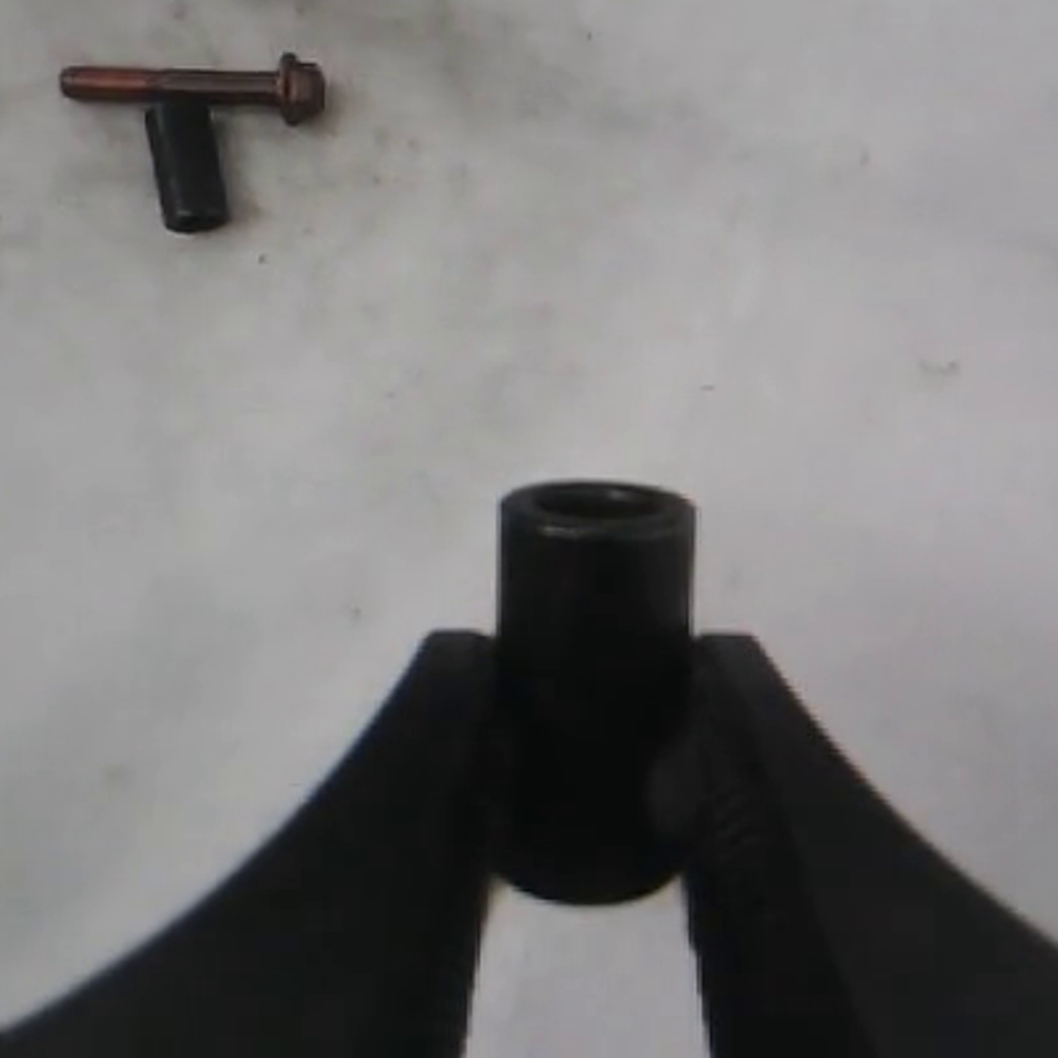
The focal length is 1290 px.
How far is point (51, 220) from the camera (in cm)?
37.0
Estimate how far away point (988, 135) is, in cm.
38.5
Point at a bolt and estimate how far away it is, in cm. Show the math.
Pixel: (294, 88)
Endpoints: (62, 88), (325, 88)
Size in the image = 325 − 62 = 263 px
Real size ≈ 7.5 cm
Distance from the camera = focal length × real size ÷ size in the image = 1290 × 7.5 ÷ 263 = 36.8 cm
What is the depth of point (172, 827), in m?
0.345
